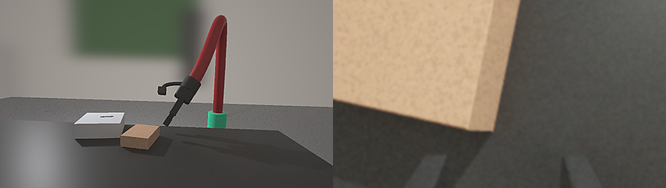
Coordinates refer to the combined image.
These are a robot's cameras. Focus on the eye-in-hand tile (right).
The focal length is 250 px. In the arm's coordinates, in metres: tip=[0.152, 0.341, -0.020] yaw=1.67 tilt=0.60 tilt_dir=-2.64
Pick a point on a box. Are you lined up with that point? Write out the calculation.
Box: pixel (405, 27)
Spot straight below the gripper: (523, 165)
Offset right in the picture ≈ -0.050 m
Offset up in the picture ≈ 0.069 m
Picture right, in the arm's axes = (cos(yaw), sin(yaw)) = (cos(1.67), sin(1.67)) = (-0.099, 0.995)
Picture up, in the arm's axes = (-sin(yaw), cos(yaw)) = (-0.995, -0.099)
Move = offset right * picture right + offset up * picture up = -0.050 * (-0.099, 0.995) + 0.069 * (-0.995, -0.099) = (-0.064, -0.057) m
Target = tip + move = (0.152, 0.341) + (-0.064, -0.057) = (0.088, 0.284) m
Length of the move = sqrt((-0.064)^2 + (-0.057)^2) = 0.086 m
Lined up (within 0.02 m)? 0.086 >= 0.02, so no
